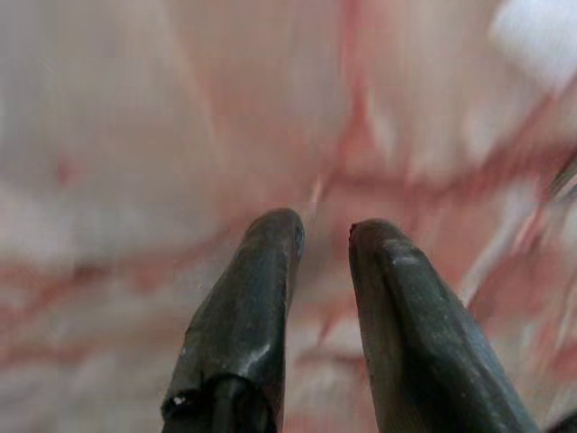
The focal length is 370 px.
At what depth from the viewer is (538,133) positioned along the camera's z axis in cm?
12.0

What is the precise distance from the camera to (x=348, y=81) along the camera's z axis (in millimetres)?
99

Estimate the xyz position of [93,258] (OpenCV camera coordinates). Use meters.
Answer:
(-0.061, 0.016, 0.116)

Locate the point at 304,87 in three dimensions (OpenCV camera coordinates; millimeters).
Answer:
(5, -33, 97)

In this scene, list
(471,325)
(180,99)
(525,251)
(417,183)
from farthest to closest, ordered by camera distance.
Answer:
1. (525,251)
2. (417,183)
3. (180,99)
4. (471,325)

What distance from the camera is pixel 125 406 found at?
0.511 feet

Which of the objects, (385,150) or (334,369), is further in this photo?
(334,369)

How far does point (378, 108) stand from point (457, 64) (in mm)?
24

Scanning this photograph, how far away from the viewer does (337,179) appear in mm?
114

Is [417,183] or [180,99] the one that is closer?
[180,99]

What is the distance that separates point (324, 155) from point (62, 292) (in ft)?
0.316

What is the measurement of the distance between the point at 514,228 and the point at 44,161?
16.2cm

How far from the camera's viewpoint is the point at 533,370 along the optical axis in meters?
0.208

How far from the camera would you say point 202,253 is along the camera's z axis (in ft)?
0.411

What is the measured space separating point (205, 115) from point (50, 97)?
3.6 centimetres

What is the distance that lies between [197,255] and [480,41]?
107mm

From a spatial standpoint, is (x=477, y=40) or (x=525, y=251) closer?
(x=477, y=40)

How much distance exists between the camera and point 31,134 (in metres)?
0.092

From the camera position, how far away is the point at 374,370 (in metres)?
0.069

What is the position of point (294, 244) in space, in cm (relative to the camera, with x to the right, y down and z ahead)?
(0.2, 0.9, 9.9)

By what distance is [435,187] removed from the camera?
0.123m

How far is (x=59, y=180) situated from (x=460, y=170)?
123mm

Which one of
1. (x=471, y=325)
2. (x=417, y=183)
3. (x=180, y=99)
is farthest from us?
(x=417, y=183)
